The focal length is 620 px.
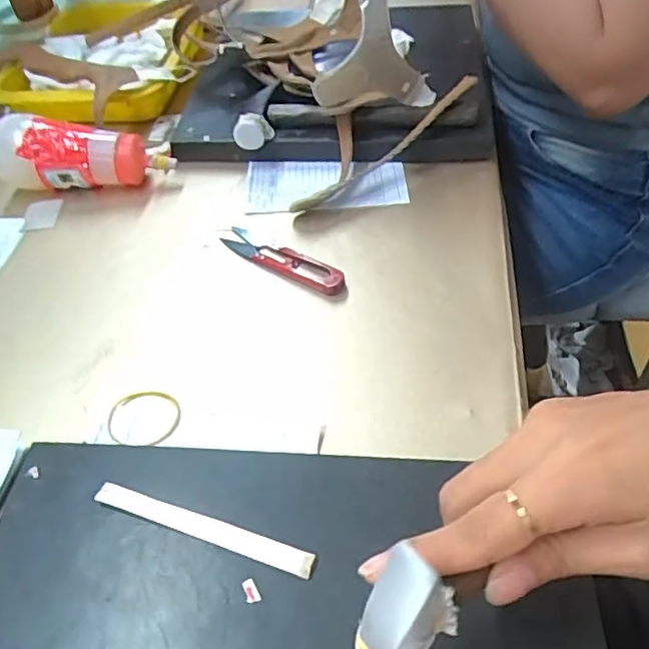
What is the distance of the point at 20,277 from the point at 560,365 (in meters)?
0.868

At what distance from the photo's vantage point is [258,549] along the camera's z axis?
30.9 cm

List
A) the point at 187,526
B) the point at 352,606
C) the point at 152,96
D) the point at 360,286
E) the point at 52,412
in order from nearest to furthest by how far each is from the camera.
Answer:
the point at 352,606 → the point at 187,526 → the point at 52,412 → the point at 360,286 → the point at 152,96

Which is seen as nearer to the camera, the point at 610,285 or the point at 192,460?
the point at 192,460

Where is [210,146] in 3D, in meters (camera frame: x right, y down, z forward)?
(-0.106, -0.166, 0.574)

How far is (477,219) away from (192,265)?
23.9 cm

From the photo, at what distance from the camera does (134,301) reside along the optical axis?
1.532 feet

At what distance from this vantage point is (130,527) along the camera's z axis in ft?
1.057

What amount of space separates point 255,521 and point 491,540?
0.144 meters

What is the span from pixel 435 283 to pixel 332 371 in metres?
0.118

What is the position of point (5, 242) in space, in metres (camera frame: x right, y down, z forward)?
(-0.274, -0.070, 0.529)

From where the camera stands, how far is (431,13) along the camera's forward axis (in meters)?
0.738

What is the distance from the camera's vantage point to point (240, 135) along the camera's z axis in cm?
54.7

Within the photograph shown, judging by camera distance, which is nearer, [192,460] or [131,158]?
[192,460]

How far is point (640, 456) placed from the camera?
210 millimetres

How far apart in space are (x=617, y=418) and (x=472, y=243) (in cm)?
28.9

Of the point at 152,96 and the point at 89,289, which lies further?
the point at 152,96

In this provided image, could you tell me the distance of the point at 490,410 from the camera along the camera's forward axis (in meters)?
0.382

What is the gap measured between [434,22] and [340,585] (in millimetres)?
678

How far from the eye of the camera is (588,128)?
0.601 meters

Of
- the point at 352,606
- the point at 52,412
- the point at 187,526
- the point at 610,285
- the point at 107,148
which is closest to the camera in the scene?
the point at 352,606

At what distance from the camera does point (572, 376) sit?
1049mm

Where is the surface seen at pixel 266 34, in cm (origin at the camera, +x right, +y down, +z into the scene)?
(-6.4, -32.1, 68.2)
